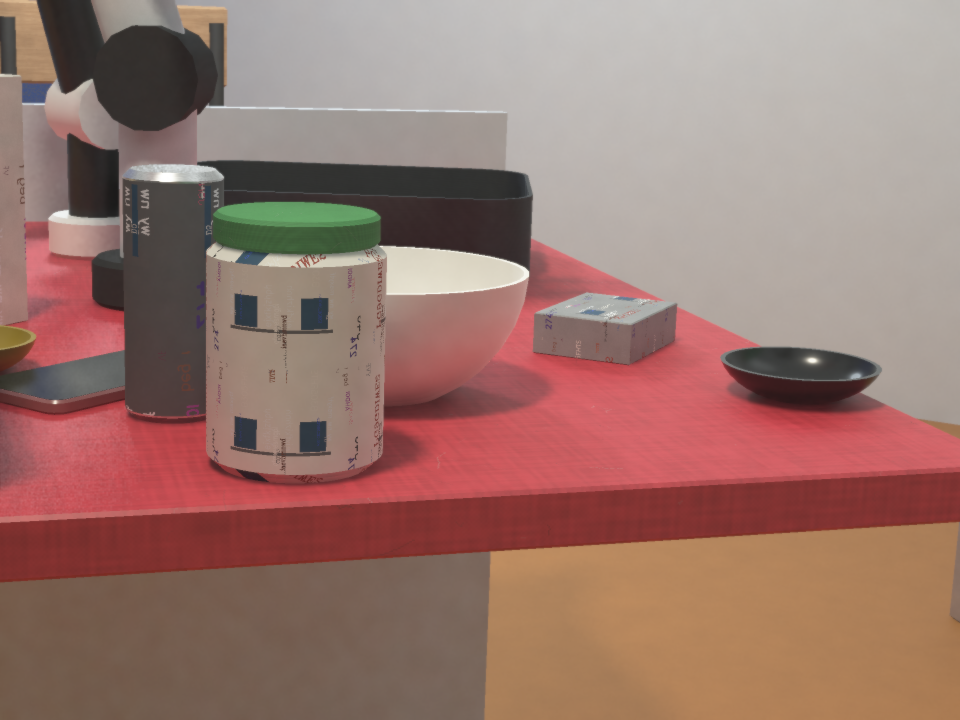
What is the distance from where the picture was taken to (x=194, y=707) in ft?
5.748

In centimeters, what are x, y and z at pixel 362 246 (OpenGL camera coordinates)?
(-5.5, 5.3, -74.7)

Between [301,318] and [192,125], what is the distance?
46.9 centimetres

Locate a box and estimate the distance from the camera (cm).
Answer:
[604,328], 103.8 cm

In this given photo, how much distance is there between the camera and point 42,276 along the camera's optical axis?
1285 mm

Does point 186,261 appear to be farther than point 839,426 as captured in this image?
No

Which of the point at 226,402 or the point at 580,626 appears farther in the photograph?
the point at 580,626

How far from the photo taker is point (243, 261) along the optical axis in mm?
734

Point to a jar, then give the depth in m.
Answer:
[295, 341], 0.736 m

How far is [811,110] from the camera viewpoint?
3.582 meters

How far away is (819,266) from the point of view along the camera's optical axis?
363.5 cm

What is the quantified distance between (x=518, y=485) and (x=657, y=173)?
10.138 ft

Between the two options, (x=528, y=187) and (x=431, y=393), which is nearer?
(x=431, y=393)

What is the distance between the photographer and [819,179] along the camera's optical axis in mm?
3600

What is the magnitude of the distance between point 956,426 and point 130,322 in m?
2.956

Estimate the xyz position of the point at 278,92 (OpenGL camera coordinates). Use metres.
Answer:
(-0.540, 0.716, -4.277)

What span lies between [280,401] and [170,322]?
0.413ft

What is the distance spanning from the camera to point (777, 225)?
12.030 feet

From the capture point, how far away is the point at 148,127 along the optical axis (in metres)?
1.127
